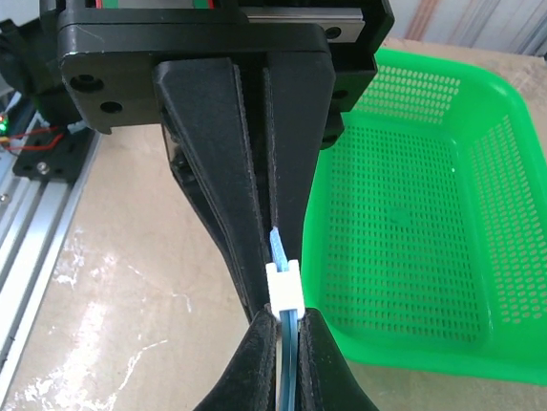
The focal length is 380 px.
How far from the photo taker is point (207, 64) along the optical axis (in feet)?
0.318

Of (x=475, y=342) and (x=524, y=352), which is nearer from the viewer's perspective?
(x=524, y=352)

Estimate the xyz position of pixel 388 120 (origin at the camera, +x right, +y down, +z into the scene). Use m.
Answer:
(0.164, -0.121, 0.531)

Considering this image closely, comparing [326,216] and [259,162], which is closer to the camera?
[259,162]

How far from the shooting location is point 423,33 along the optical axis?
701 mm

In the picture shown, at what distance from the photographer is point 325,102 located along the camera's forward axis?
0.345ft

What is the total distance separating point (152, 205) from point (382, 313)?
0.929 feet

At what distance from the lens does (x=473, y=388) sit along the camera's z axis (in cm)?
36.8

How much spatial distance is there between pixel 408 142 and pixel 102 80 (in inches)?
18.95

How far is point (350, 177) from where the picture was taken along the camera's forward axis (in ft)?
1.580

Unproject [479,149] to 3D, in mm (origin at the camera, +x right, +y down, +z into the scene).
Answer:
(271, -73, 482)

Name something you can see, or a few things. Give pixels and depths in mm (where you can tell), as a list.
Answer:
- green mesh basket [515,262]
- slider [286,286]: 91 mm
- zipper [286,377]: 82 mm

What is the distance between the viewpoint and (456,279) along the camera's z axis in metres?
0.420

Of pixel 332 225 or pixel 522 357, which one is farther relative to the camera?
pixel 332 225

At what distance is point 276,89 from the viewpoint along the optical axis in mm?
101

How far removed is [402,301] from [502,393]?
127mm

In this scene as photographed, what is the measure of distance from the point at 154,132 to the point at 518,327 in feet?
1.547

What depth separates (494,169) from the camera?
1.471ft
